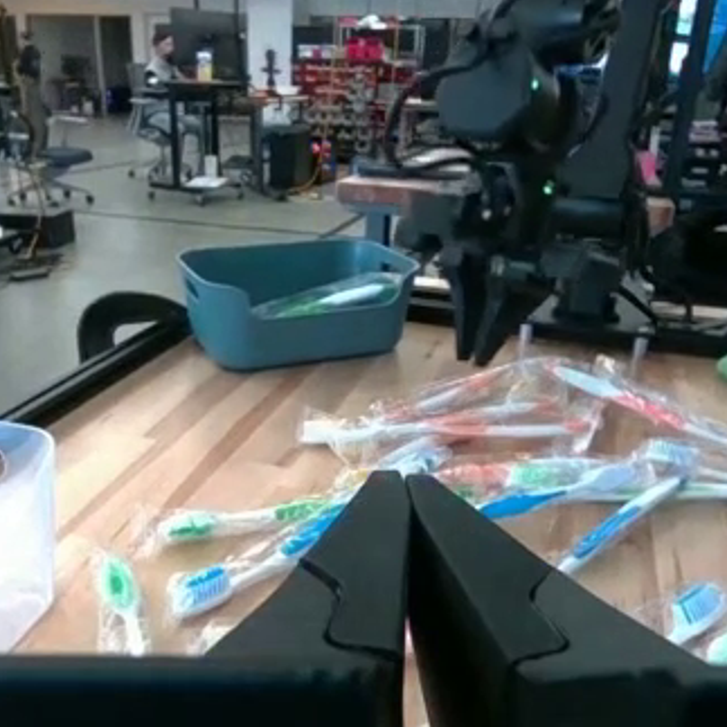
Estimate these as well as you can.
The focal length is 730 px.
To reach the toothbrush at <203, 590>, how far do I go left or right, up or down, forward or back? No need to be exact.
left: 7 cm, then down: 15 cm, then forward: 20 cm
